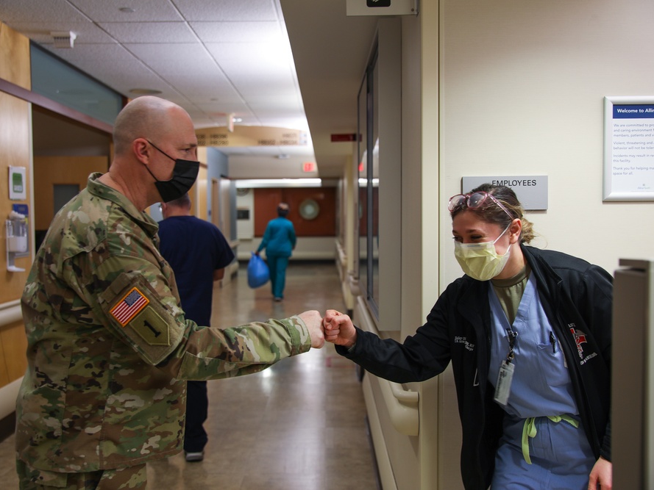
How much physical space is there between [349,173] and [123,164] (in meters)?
7.81

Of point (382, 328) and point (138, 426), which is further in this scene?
point (382, 328)

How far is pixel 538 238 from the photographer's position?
6.31 feet

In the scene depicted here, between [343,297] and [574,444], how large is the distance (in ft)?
29.1

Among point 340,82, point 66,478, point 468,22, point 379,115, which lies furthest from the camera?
point 340,82

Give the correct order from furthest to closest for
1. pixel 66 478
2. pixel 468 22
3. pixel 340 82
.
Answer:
pixel 340 82
pixel 468 22
pixel 66 478

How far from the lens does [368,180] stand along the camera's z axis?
3.71 metres

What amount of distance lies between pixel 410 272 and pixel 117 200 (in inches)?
45.6

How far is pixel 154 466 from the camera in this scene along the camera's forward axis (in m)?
3.50

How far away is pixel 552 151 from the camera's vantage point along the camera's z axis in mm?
1905

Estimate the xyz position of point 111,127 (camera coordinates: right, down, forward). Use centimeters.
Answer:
(-234, -128, 592)

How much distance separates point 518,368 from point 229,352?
822 millimetres

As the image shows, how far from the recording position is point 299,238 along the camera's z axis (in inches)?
719

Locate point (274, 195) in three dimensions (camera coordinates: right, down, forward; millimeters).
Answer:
(-1710, -1612, 17901)

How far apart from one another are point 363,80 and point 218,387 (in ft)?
10.1

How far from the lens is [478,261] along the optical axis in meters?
1.60

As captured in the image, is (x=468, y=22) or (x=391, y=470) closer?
(x=468, y=22)

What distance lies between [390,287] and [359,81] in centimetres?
191

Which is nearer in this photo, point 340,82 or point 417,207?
point 417,207

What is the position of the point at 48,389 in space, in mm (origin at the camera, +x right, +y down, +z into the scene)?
(-770, 400, 1504)

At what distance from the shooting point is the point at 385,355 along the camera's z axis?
178cm

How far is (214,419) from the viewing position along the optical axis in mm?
4301

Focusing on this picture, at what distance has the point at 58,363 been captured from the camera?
1496mm
